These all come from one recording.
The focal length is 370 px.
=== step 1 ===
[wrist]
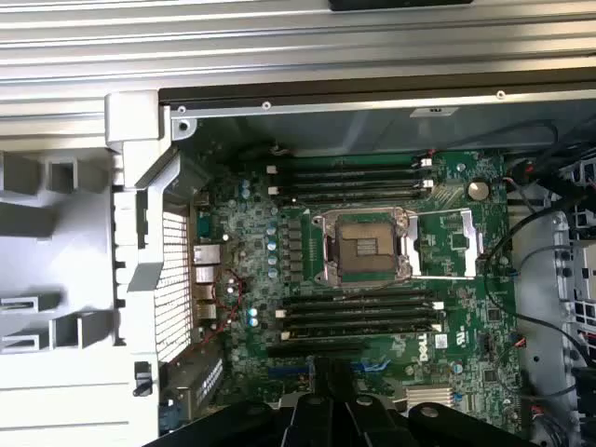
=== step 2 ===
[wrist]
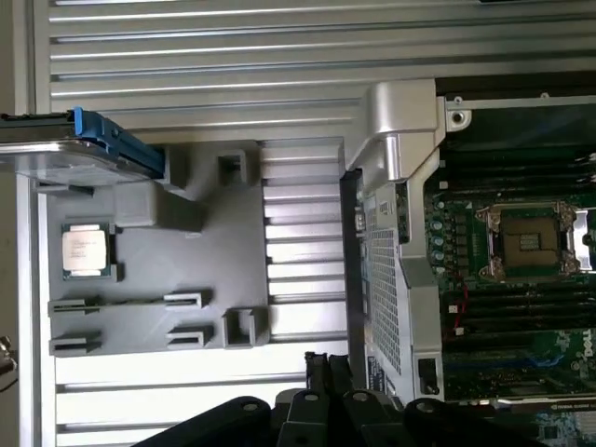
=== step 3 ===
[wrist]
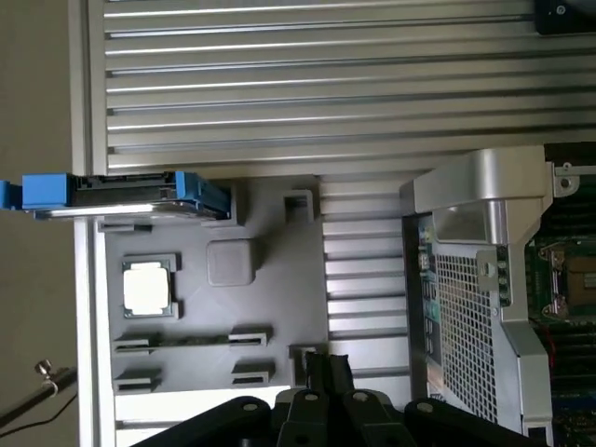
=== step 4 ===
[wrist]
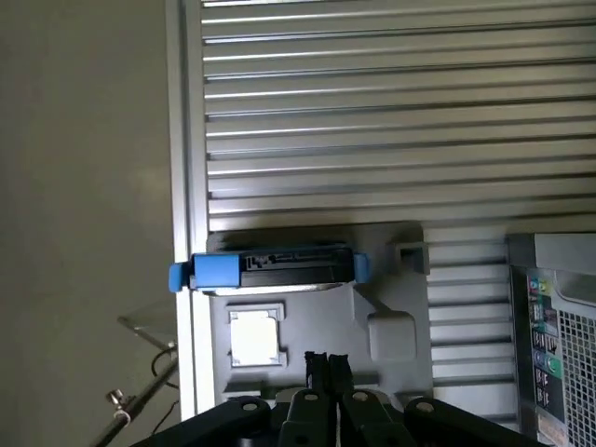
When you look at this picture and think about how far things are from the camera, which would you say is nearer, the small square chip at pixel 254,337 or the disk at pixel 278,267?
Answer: The disk
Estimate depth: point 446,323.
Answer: 37.0 centimeters
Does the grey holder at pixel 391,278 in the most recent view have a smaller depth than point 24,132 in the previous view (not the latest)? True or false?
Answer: True
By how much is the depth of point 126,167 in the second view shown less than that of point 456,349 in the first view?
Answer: 7.5 centimeters
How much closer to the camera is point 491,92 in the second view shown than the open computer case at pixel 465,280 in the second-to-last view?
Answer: 5.2 centimeters
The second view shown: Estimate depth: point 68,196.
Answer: 35.9 centimeters
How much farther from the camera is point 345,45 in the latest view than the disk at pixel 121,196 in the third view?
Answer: 16.0 centimeters
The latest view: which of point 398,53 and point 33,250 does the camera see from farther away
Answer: Point 33,250
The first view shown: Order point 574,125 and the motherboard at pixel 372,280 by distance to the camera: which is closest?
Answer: Point 574,125
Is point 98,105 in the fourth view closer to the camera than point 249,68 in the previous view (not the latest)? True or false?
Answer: False
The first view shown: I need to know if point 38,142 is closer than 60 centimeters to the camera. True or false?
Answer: True
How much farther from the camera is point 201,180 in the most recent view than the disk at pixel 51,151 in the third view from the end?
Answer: 15.0 centimeters
